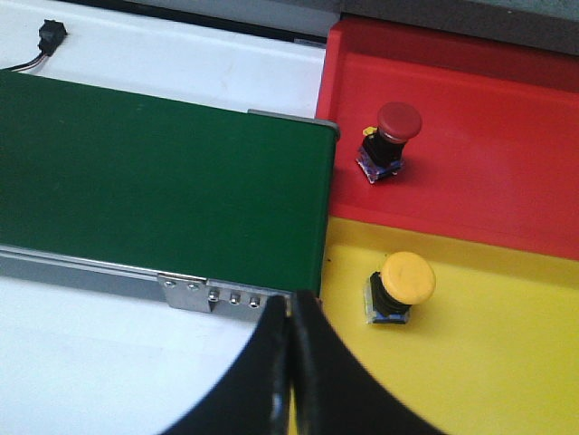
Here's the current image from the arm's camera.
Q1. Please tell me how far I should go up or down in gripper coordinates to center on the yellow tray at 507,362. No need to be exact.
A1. Move 17 cm down.

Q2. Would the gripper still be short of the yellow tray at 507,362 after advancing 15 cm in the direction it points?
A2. Yes

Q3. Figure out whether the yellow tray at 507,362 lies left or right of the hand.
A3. Should be right.

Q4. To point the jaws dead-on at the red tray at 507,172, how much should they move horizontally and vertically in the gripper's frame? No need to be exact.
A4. Move 22 cm right and 5 cm down.

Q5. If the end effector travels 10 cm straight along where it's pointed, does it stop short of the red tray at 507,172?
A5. Yes

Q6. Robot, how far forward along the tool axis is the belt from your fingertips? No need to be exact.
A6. 23 cm from the fingertips.

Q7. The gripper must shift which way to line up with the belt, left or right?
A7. Looks like left.

